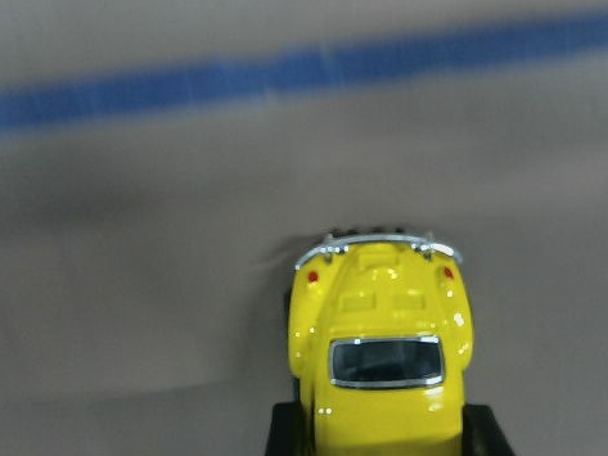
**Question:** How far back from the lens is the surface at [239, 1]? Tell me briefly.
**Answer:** 135 millimetres, roughly.

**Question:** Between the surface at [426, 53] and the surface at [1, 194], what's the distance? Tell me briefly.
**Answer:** ~109 millimetres

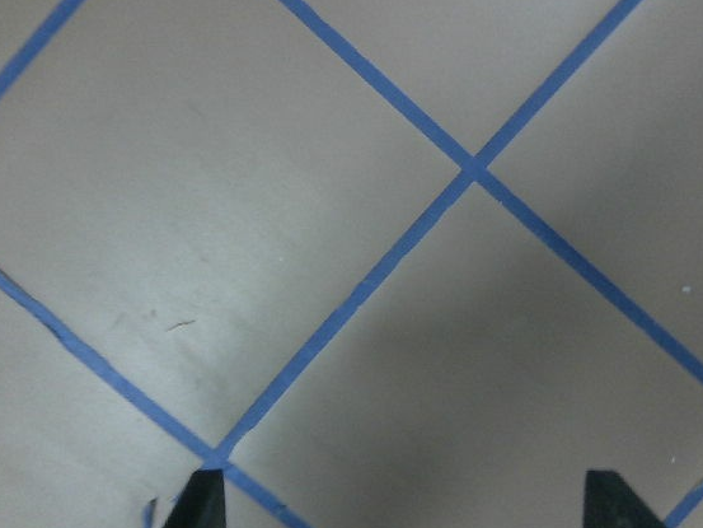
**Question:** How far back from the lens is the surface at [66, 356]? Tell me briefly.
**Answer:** 388 millimetres, roughly.

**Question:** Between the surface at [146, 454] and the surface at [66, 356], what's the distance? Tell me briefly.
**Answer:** ~83 millimetres

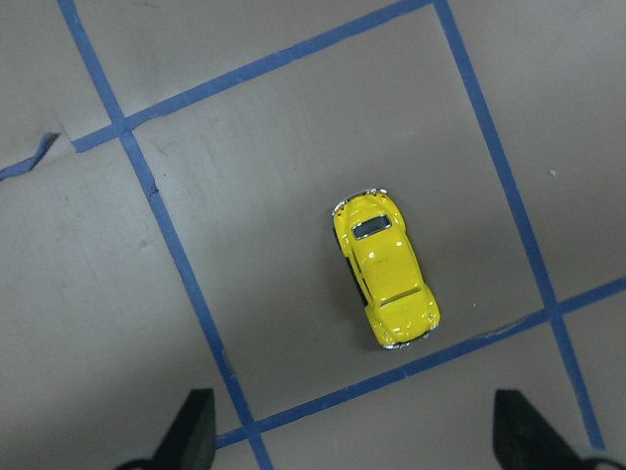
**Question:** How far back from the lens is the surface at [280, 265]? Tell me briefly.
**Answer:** 321 millimetres, roughly.

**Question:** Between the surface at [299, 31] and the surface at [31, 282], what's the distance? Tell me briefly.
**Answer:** ~255 millimetres

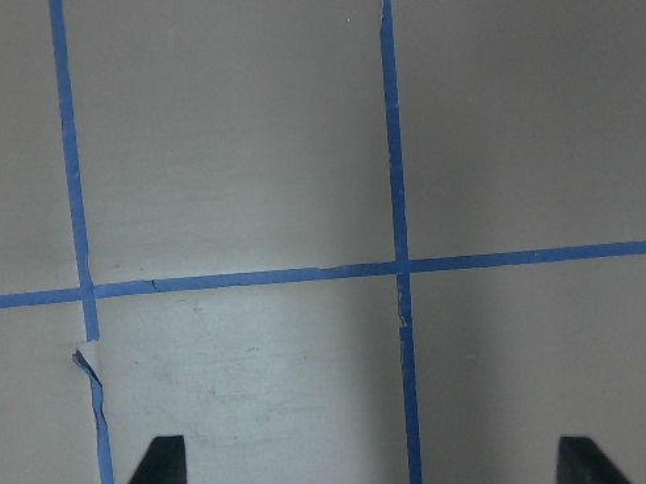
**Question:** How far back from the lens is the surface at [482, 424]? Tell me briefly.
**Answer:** 480 millimetres, roughly.

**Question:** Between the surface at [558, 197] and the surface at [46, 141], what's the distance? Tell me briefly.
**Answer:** ~388 millimetres

